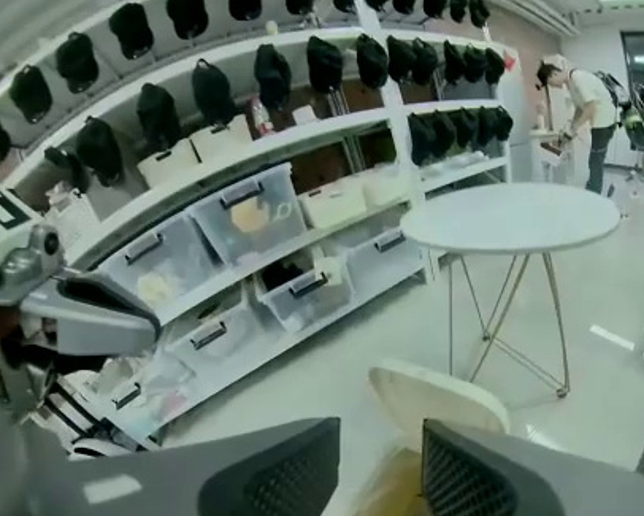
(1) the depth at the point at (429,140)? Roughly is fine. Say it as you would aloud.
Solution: Four feet.
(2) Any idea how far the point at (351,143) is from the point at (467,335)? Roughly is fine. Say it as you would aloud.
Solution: Five feet.
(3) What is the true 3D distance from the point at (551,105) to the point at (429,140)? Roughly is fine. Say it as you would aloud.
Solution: Eleven feet.
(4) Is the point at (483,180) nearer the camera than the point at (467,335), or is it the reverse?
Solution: The point at (467,335).
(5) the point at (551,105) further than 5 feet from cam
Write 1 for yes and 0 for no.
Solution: 1
